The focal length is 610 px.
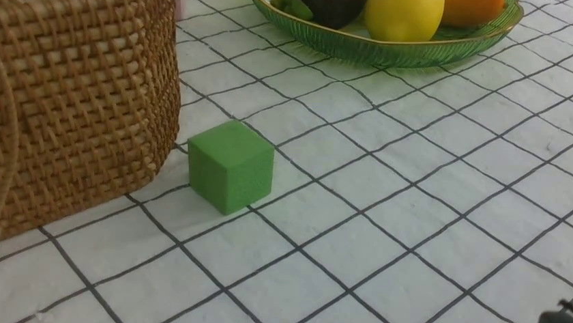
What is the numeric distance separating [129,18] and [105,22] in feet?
0.042

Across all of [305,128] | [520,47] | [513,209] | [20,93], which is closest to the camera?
[20,93]

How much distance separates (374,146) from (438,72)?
0.139m

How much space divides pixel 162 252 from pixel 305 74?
0.227 meters

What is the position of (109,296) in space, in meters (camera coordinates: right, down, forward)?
(-0.085, 0.065, 0.304)

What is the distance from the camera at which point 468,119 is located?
0.467 m

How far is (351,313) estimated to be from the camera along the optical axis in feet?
0.990

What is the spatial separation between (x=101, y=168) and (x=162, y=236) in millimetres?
49

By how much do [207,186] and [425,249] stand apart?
130 mm

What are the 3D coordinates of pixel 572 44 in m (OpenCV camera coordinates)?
(0.282, -0.115, 0.598)

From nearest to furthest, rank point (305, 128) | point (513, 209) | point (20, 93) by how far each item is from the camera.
point (20, 93) → point (513, 209) → point (305, 128)

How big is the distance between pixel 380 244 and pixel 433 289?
0.041 m

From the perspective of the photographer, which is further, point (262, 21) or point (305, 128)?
point (262, 21)

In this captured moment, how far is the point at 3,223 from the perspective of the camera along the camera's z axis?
319 mm

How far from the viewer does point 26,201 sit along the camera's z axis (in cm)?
32.3

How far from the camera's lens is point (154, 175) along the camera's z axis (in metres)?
0.377

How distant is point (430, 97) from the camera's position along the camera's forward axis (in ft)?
1.609

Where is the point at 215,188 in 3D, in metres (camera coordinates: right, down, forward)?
(-0.040, 0.015, 0.355)

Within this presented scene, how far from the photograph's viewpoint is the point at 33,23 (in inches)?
11.14

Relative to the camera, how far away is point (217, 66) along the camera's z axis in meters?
0.507

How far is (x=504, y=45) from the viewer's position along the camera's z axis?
0.583 m

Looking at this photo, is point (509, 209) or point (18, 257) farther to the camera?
point (509, 209)

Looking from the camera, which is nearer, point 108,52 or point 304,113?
point 108,52
